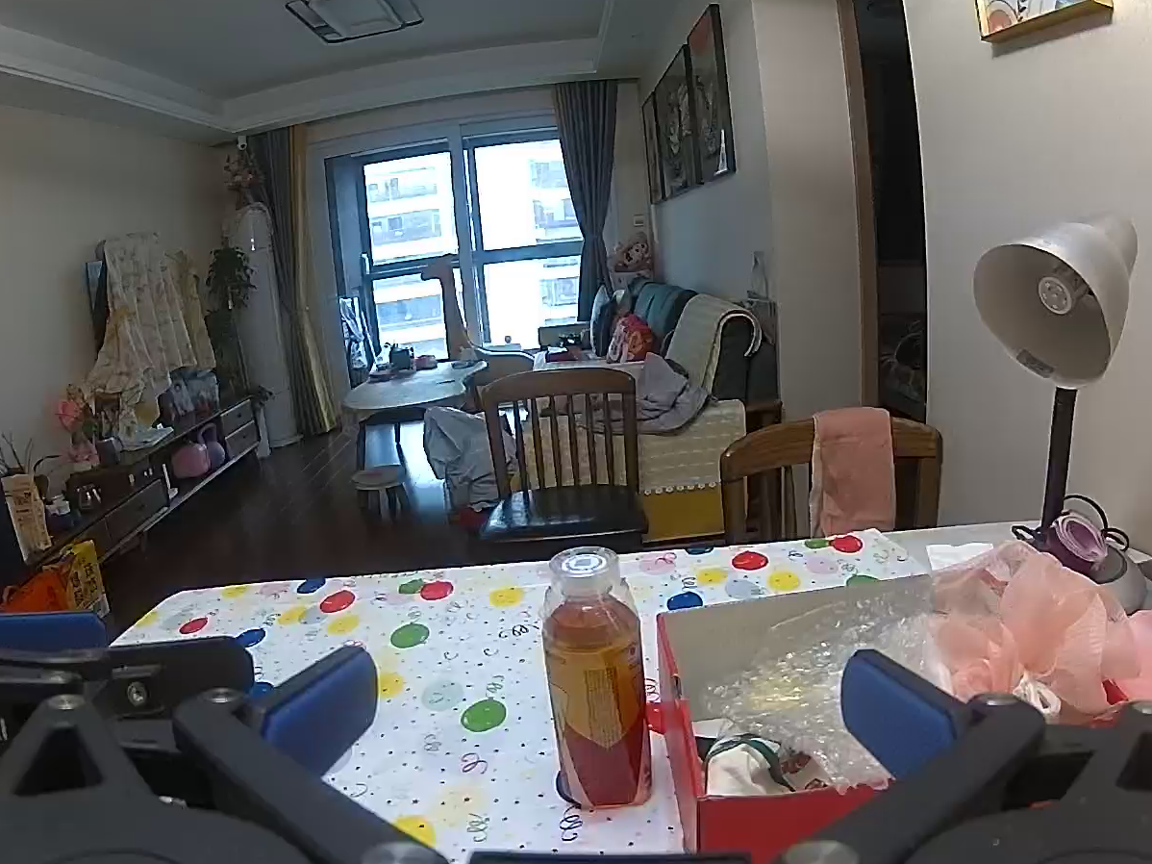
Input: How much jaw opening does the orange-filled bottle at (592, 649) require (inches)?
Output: 2.4 in, roughly.
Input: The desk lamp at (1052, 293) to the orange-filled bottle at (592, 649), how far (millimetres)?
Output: Looks like 465 mm.
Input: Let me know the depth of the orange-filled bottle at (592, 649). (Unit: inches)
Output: Roughly 17.1 in.
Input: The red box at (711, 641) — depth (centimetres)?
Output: That's 53.5 cm.
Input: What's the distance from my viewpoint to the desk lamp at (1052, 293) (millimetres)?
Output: Maybe 504 mm.
